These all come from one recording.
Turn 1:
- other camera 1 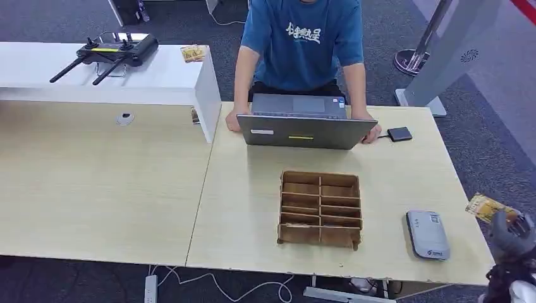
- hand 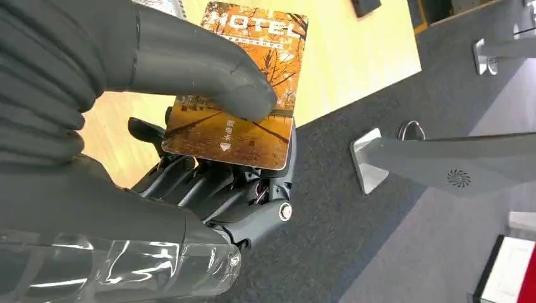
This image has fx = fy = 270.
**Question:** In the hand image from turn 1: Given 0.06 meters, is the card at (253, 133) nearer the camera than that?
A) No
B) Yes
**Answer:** A) No

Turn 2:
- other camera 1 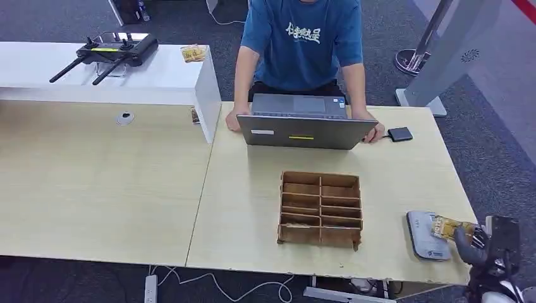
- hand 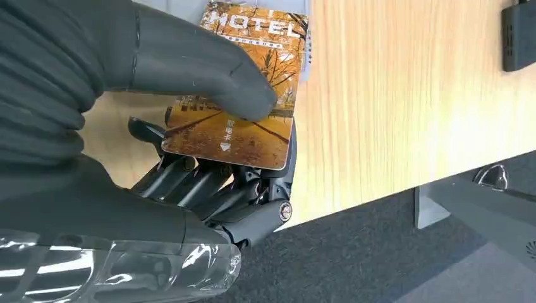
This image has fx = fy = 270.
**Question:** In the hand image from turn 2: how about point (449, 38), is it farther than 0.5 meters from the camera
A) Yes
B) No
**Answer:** B) No

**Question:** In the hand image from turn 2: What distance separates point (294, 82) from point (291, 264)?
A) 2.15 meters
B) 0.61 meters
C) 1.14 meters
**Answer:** C) 1.14 meters

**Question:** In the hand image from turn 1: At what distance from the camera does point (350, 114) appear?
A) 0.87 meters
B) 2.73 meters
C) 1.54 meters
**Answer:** C) 1.54 meters

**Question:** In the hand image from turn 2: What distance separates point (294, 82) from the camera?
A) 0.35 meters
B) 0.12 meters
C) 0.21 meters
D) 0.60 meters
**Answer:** B) 0.12 meters

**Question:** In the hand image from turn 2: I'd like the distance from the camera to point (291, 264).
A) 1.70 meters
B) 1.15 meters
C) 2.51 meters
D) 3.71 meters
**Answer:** B) 1.15 meters

